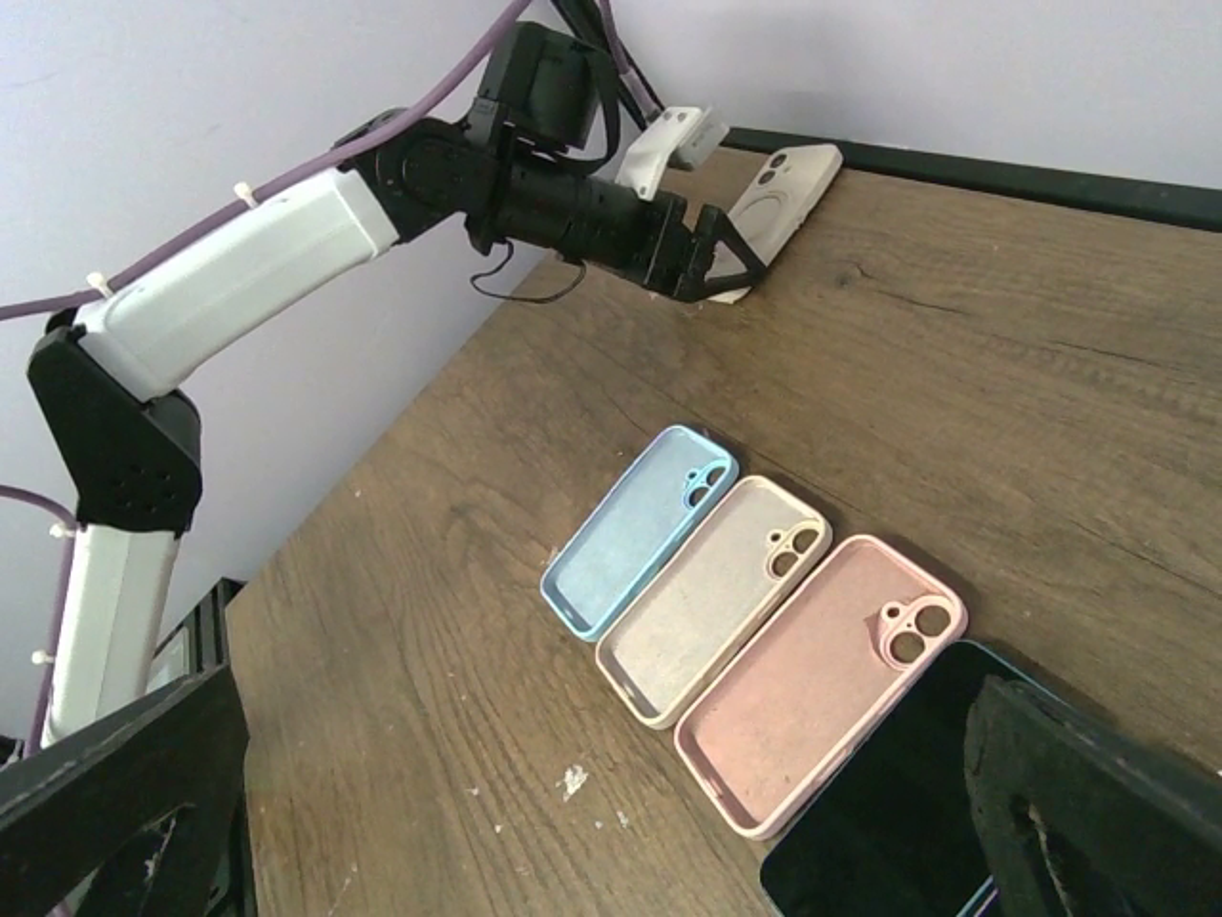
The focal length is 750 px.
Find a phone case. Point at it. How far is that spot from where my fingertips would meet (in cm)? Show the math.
Where the fingertips would meet: pixel (619, 727), depth ≈ 9.5 cm
Phone case: pixel (760, 539), depth ≈ 43.6 cm
Ahead = object depth - fingertip depth = 43.6 - 9.5 = 34.1 cm
Right of the fingertips ≈ 8.8 cm
Down from the fingertips ≈ 1.3 cm
Total distance = √(ahead² + right² + down²) = √(34.1² + 8.8² + 1.3²) = 35.2 cm
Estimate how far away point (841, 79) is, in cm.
56.8
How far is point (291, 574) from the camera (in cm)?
76.6
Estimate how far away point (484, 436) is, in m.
0.685
